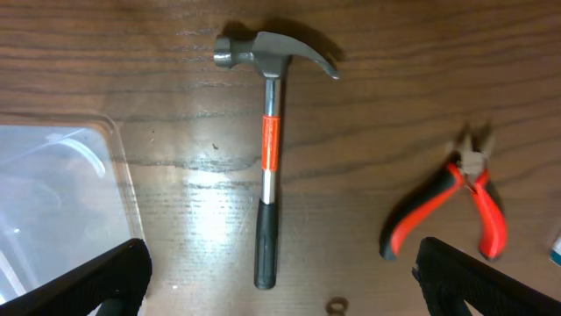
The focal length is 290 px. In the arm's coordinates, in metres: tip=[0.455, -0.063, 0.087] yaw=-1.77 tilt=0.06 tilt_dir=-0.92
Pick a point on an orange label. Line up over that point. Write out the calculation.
Orange label: pixel (272, 121)
Spot straight below the gripper: (273, 161)
Error right in the picture ≈ 0.000 m
Error up in the picture ≈ 0.025 m
Picture right, in the arm's axes = (cos(yaw), sin(yaw)) = (cos(-1.77), sin(-1.77)) = (-0.198, -0.980)
Picture up, in the arm's axes = (-sin(yaw), cos(yaw)) = (0.980, -0.198)
Move = error right · picture right + error up · picture up = 0.000 · (-0.198, -0.980) + 0.025 · (0.980, -0.198) = (0.025, -0.005) m
New position = tip + move = (0.455, -0.063) + (0.025, -0.005) = (0.480, -0.068) m
Length of the move = √(0.025² + (-0.005)²) = 0.025 m
Lined up already (within 0.02 m)? 0.025 ≥ 0.02, so no
